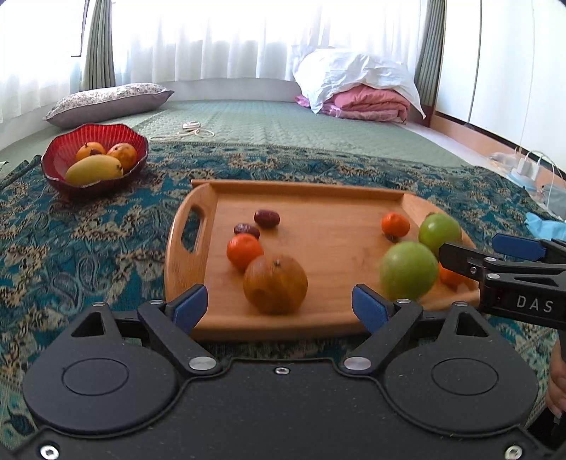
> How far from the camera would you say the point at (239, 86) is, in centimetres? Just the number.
149.5
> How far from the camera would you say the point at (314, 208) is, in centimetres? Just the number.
37.3
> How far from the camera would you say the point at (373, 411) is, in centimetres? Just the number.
4.3
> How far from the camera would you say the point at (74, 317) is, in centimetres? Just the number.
17.5
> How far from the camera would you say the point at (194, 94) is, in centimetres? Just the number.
147.4
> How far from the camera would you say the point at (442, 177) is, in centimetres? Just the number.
60.2
